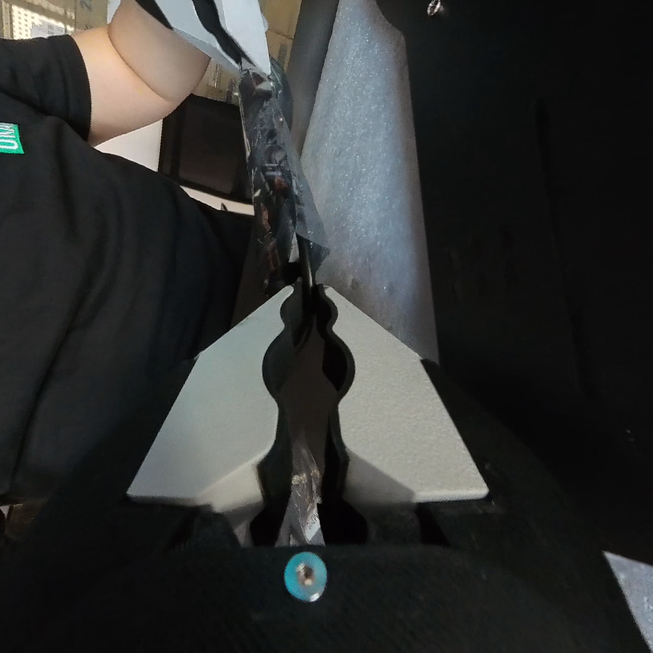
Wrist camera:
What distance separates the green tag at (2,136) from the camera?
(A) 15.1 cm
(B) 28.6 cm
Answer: (B) 28.6 cm
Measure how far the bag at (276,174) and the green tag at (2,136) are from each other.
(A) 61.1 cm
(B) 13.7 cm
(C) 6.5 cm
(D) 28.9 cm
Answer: (D) 28.9 cm
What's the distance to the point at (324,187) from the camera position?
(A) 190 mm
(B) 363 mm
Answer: (A) 190 mm
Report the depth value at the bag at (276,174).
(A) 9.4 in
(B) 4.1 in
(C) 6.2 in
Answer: (C) 6.2 in
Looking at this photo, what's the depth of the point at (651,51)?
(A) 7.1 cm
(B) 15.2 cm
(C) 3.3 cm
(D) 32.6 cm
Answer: (A) 7.1 cm
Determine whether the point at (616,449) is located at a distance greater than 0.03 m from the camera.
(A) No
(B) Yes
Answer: (B) Yes
